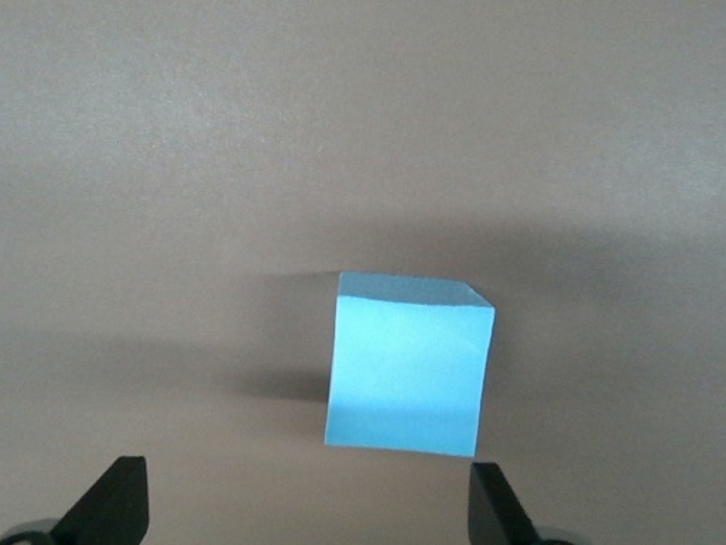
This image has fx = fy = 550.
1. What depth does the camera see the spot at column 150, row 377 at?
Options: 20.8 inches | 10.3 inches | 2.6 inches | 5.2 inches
10.3 inches
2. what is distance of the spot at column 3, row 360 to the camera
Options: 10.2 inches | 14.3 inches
10.2 inches
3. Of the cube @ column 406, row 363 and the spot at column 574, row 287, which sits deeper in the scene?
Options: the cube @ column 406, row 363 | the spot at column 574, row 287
the spot at column 574, row 287
